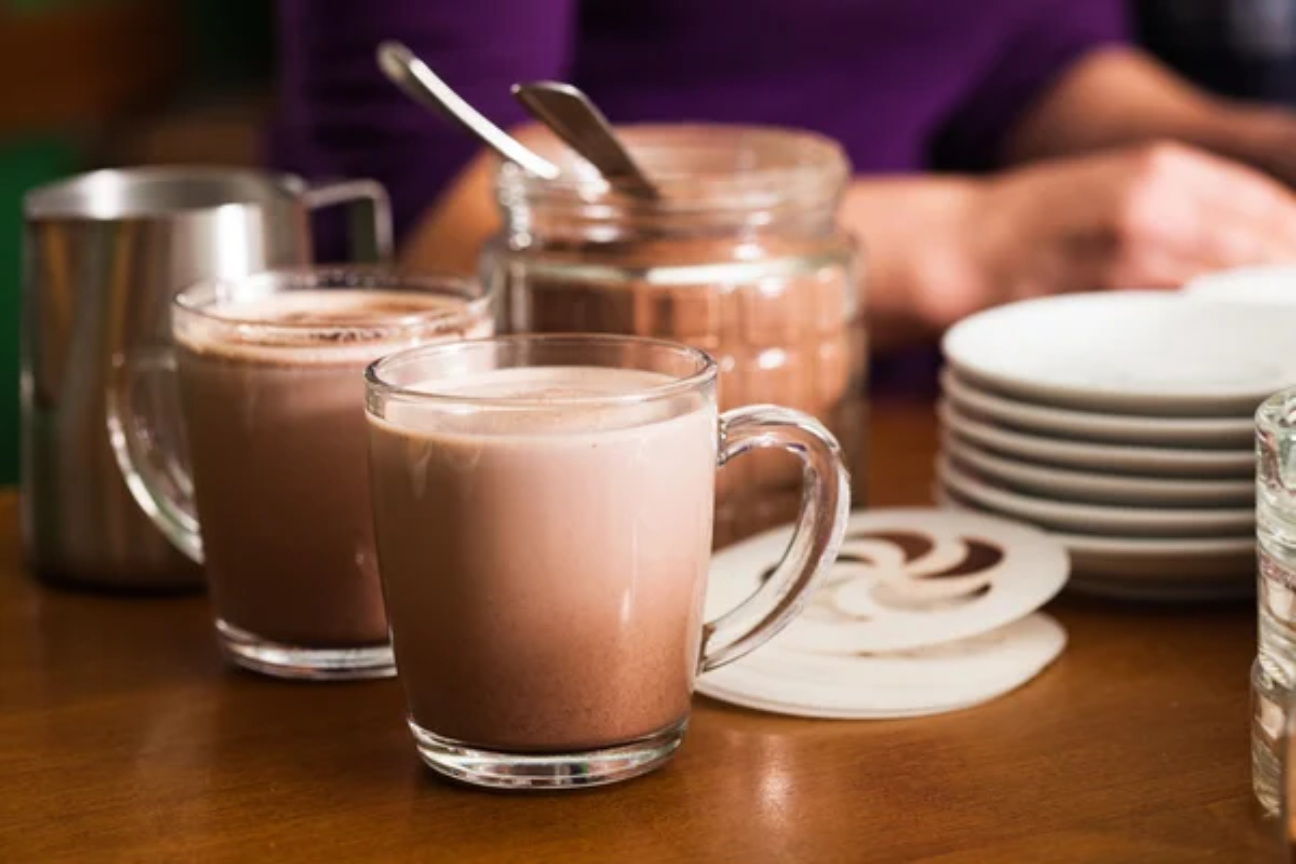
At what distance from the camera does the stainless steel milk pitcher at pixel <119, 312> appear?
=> about 34.3 inches
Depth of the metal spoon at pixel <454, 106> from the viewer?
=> about 33.2 inches
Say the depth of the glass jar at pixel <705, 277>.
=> about 34.6 inches
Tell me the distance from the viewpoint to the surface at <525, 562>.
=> about 28.2 inches
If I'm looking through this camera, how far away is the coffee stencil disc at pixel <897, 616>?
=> about 32.1 inches
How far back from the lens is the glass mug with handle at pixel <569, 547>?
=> about 28.2 inches
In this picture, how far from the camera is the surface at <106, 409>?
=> about 34.5 inches
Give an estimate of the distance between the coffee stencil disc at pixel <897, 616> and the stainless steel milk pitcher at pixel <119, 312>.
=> about 9.0 inches
